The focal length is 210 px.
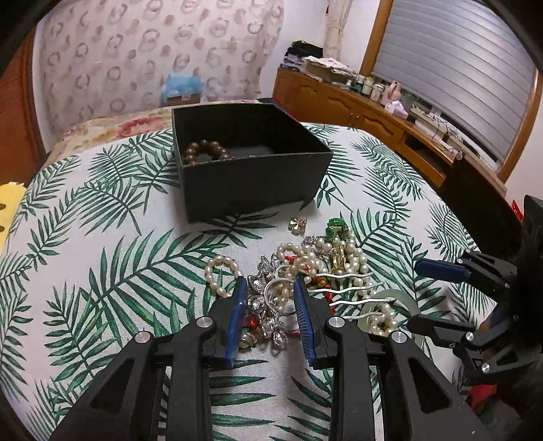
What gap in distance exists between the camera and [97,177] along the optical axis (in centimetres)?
17.6

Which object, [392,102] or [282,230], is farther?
[392,102]

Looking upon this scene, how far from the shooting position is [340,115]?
1348mm

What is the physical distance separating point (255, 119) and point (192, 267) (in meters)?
0.194

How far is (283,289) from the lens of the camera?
135mm

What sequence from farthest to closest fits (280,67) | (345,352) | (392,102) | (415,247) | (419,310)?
(280,67)
(392,102)
(415,247)
(419,310)
(345,352)

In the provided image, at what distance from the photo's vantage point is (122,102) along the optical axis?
1243 millimetres

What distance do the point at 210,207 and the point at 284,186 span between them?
2.55 inches

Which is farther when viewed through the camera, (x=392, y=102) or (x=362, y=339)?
(x=392, y=102)

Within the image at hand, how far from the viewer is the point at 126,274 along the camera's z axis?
0.123 m

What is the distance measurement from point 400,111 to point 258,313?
1.526 metres

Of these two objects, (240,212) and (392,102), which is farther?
(392,102)

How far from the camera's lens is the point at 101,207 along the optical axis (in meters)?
0.153

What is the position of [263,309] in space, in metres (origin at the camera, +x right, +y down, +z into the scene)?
(-0.005, 0.049, 0.124)

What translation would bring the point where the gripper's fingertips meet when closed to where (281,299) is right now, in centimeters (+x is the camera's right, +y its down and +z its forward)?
(0.7, 1.0, 0.1)

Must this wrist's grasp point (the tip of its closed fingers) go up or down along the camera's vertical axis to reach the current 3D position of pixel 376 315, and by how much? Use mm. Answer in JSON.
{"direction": "down", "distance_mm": 29}

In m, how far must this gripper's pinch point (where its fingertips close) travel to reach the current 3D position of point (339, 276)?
0.054

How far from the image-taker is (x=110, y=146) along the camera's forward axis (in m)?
0.216

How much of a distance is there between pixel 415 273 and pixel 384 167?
21.3 cm

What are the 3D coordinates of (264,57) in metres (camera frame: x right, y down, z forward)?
(-0.073, -1.727, 1.552)

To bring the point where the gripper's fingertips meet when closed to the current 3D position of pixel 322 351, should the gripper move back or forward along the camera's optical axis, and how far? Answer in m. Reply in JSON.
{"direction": "back", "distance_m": 0.066}

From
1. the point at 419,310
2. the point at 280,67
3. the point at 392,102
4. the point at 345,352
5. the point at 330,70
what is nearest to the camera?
the point at 345,352

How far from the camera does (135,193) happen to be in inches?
6.76

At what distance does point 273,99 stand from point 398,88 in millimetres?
972

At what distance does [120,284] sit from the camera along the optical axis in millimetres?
117

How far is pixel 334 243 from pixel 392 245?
0.080 m

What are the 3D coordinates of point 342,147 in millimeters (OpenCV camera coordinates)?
(119, -140, 317)
